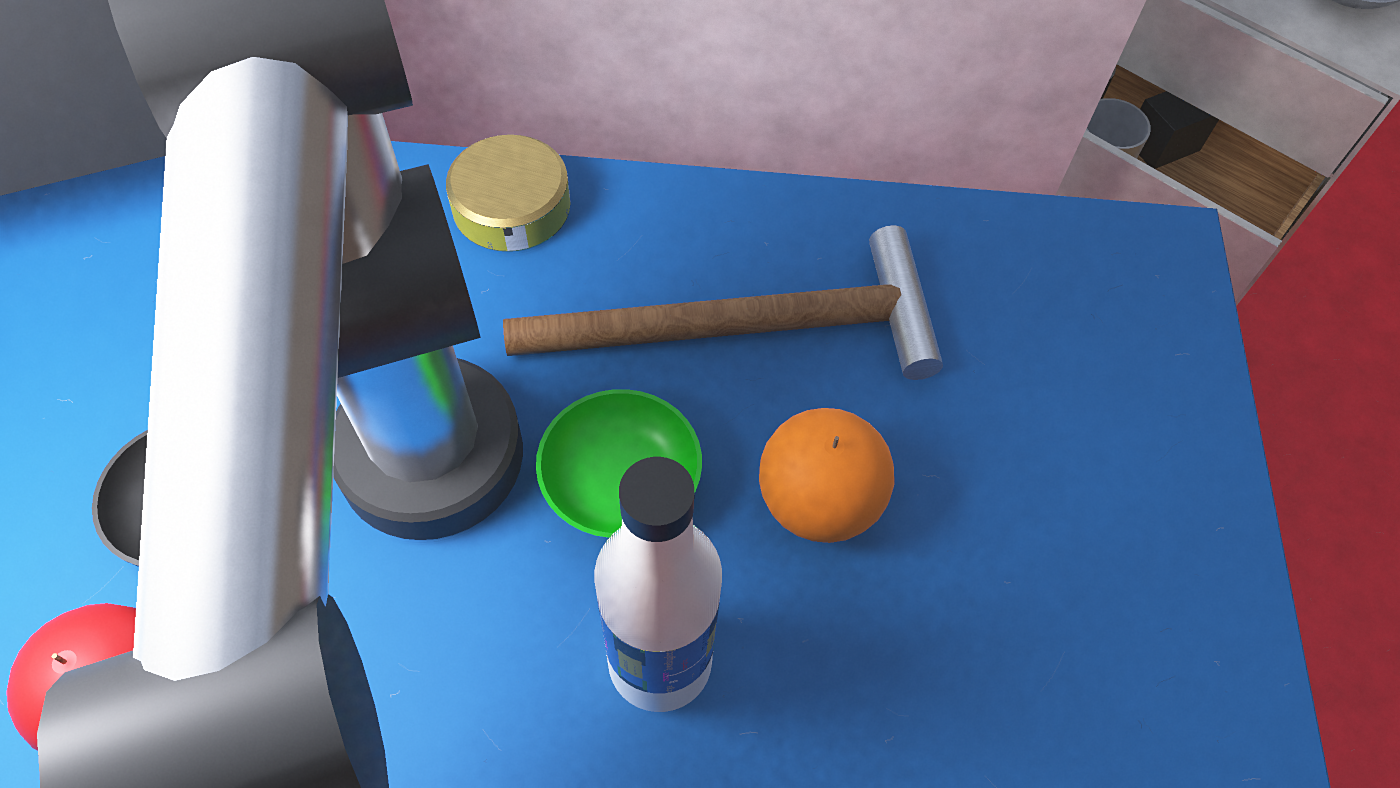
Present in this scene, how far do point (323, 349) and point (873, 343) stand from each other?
1.368 ft

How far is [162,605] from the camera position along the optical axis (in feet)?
1.275

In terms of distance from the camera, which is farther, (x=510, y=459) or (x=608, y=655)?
(x=510, y=459)

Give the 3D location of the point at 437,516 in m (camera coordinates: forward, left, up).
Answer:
(0.639, 0.153, -0.072)

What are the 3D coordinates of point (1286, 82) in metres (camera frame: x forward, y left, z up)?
(1.273, -0.683, 0.363)

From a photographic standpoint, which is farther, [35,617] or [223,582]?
[35,617]

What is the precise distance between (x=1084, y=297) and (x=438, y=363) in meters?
0.456

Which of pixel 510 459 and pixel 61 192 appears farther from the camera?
pixel 61 192

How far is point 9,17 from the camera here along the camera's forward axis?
1.977 ft

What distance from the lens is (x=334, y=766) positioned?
14.94 inches

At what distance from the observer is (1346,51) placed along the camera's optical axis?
1.243 metres

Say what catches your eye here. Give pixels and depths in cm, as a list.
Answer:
- bowl [604, 452]: 69.4 cm
- hammer [757, 315]: 72.6 cm

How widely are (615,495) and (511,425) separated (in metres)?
0.077

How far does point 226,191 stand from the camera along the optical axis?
0.406m

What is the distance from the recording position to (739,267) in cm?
77.4

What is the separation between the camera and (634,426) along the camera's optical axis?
0.701m

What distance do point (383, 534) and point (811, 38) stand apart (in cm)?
69.3

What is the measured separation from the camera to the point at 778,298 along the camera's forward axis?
0.731 metres
